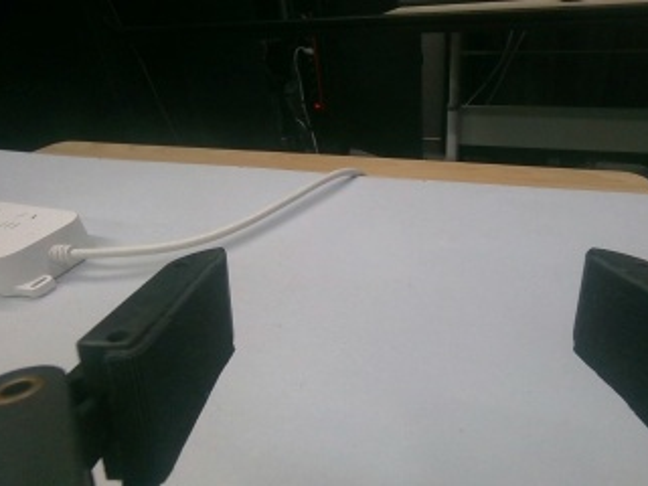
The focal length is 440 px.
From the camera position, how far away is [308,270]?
0.971 ft

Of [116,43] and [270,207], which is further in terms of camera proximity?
[116,43]

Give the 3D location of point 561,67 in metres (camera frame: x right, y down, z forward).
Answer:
(1.034, -0.762, 1.835)

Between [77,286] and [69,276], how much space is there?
1.7 cm

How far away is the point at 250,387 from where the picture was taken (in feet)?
0.702

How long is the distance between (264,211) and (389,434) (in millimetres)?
216

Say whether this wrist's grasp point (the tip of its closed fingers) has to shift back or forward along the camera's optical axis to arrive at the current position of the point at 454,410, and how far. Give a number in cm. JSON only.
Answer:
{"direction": "forward", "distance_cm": 7.8}

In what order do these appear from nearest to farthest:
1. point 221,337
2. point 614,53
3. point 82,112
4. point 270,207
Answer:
1. point 221,337
2. point 270,207
3. point 82,112
4. point 614,53

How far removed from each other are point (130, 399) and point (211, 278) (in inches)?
1.14

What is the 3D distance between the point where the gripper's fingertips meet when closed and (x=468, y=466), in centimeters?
10.5

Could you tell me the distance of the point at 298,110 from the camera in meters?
2.042

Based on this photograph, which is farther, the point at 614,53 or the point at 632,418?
the point at 614,53

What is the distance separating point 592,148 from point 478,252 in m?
1.583

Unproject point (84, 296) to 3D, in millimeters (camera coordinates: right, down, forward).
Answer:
(-156, 35, 297)

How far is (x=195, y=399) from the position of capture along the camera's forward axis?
8.1 cm

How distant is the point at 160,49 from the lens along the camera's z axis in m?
1.487

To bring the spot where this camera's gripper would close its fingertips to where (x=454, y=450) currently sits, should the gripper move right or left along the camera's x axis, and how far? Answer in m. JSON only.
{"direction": "right", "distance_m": 0.036}

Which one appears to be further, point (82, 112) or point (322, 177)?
point (82, 112)

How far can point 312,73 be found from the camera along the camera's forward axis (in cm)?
211.4

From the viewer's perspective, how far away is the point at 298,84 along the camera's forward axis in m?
2.010

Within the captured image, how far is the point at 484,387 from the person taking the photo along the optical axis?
0.647ft

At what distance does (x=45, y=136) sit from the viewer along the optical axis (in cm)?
132.4

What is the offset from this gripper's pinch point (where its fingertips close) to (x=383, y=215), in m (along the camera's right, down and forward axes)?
(0.032, -0.028, 0.239)

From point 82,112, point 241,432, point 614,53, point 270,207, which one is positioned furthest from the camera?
point 614,53

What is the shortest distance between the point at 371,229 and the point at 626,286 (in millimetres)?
256

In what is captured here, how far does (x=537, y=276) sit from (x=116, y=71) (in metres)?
1.551

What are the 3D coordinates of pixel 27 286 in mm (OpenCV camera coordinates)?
(-195, 29, 303)
